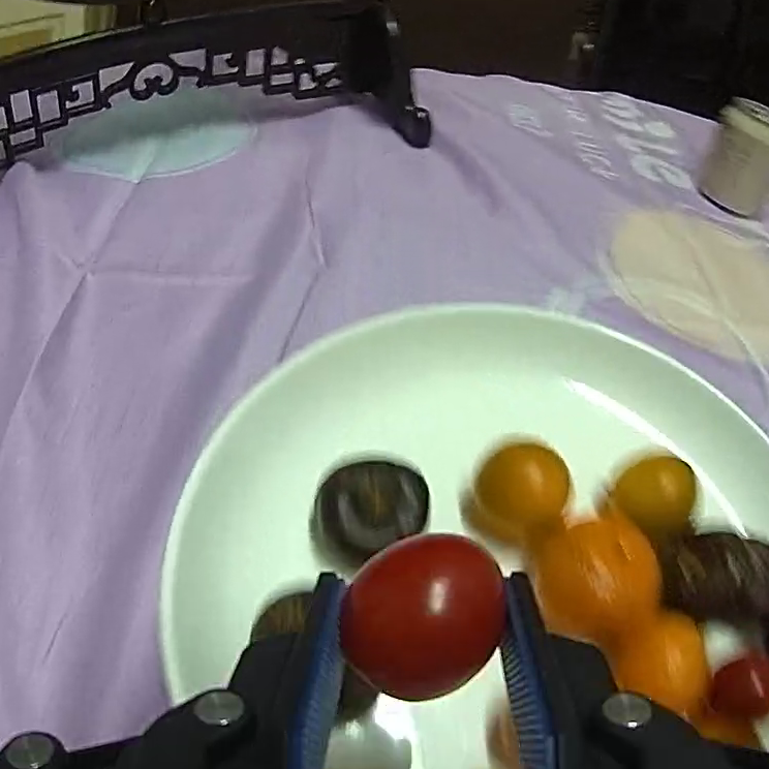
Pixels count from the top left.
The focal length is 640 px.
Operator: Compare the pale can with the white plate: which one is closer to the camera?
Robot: white plate
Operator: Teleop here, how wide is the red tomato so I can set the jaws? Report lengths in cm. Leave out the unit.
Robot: 2.9
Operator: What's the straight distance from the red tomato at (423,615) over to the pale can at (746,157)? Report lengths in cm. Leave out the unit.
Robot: 48.2
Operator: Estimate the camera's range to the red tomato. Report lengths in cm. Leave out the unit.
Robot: 10.5
